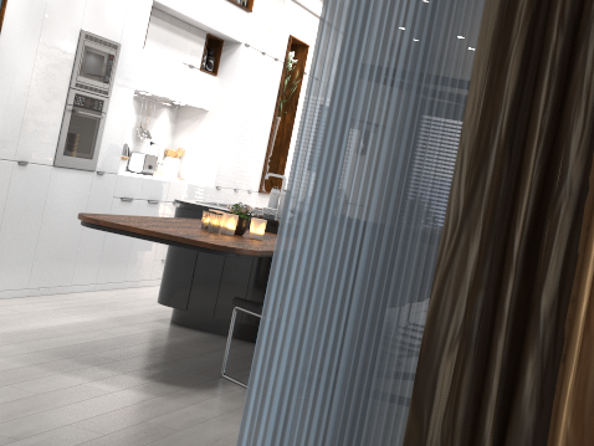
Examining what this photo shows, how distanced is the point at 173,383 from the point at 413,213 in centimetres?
305

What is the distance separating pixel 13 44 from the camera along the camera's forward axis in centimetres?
731

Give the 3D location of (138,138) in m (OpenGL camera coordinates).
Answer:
(-1.46, 0.79, -10.37)

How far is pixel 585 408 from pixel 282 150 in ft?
31.9

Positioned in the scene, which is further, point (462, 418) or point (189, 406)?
point (189, 406)

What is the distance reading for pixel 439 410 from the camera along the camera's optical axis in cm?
308

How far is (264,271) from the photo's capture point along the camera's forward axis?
25.3 ft

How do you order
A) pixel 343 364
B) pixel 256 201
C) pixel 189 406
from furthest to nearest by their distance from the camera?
pixel 256 201
pixel 189 406
pixel 343 364

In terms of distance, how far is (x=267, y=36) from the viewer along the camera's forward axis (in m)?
11.4

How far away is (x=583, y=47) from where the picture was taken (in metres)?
3.07

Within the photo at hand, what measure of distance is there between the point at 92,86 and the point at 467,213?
5.69 meters

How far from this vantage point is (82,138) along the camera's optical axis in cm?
843

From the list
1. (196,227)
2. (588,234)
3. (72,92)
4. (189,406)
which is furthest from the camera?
(72,92)

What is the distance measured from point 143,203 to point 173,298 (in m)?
1.83

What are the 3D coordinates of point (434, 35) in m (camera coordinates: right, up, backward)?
(0.41, 0.57, -3.27)

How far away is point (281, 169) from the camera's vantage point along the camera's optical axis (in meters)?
12.7

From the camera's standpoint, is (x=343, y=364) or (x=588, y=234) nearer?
(x=588, y=234)

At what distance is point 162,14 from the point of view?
31.5ft

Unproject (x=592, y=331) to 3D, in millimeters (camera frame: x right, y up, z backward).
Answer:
(830, -306, -3064)

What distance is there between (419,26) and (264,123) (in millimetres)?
8562

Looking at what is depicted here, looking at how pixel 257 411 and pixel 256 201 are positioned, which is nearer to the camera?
pixel 257 411

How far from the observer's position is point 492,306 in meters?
3.12

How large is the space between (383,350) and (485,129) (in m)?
0.73
